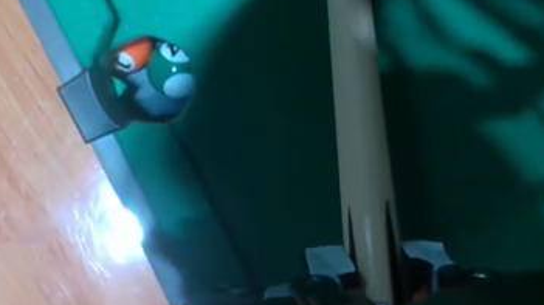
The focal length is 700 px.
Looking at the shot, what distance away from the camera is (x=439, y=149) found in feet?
0.91

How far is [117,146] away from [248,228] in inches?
2.33

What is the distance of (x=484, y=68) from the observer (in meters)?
0.28

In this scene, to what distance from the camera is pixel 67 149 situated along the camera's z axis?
1.046 ft

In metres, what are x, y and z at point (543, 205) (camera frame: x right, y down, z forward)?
(0.106, 0.020, 0.281)

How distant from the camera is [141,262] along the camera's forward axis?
12.68 inches

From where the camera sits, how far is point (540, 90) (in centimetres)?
28.2

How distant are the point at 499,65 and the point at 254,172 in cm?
10.6

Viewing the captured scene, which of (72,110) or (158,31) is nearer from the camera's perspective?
(72,110)

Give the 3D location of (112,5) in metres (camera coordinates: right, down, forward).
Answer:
(-0.060, -0.056, 0.261)

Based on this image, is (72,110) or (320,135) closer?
(72,110)

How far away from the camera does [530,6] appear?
11.07 inches

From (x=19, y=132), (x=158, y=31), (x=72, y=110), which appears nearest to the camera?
(x=72, y=110)

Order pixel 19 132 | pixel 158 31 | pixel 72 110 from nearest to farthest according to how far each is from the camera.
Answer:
pixel 72 110, pixel 158 31, pixel 19 132

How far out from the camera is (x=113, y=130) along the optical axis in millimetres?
249

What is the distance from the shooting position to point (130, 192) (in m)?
0.25

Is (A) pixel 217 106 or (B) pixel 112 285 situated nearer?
(A) pixel 217 106

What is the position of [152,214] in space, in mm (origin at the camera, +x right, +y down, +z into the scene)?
(-43, 22, 252)

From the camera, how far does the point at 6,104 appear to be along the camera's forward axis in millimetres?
316

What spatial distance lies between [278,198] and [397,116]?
0.06 m

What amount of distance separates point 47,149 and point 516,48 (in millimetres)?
207

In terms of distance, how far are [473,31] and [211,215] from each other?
4.99 inches

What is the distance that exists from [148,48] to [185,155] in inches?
2.41
